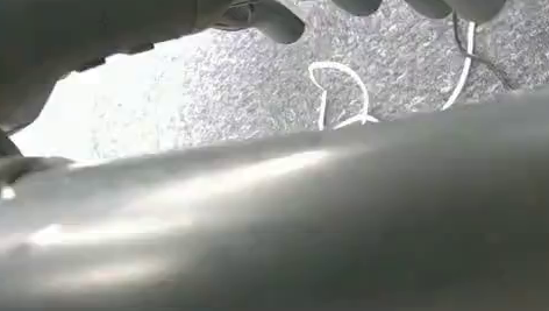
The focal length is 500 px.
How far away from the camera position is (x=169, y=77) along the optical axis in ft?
4.784

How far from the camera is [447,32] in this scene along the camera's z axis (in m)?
0.753

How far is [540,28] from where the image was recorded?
61.3 centimetres

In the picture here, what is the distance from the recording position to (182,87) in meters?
1.377

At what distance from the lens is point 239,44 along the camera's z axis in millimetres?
1241

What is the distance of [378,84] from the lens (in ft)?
2.723

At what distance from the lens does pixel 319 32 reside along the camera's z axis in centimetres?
101.2

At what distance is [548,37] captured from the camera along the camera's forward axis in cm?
59.7

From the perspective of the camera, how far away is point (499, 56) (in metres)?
0.655
